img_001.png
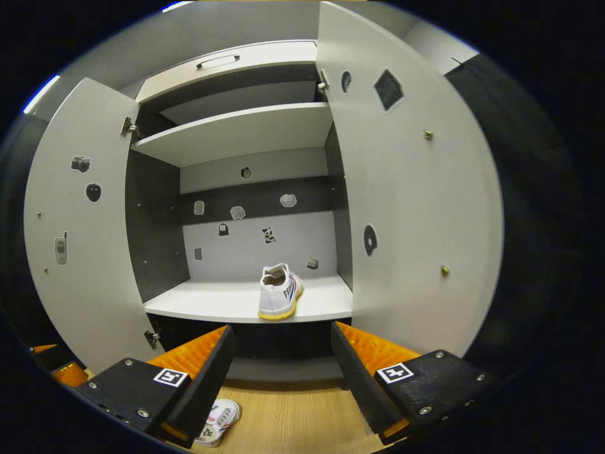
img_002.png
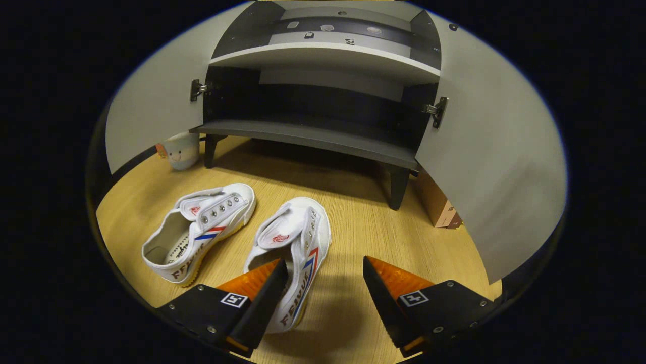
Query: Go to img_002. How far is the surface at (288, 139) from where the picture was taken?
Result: ~27.4 cm
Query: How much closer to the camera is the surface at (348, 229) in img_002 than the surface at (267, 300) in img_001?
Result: 4.2 cm
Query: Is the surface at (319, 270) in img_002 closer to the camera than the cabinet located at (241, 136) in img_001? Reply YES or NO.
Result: YES
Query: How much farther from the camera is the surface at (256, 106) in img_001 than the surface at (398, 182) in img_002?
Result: 21.7 cm
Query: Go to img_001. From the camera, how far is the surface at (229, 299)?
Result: ~43.9 cm
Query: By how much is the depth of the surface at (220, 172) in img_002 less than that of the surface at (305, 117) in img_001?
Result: 6.0 cm
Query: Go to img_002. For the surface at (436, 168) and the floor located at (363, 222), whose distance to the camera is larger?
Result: the floor located at (363, 222)
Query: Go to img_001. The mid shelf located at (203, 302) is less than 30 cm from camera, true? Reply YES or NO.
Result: NO
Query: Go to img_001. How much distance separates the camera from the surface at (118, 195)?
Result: ~29.7 cm
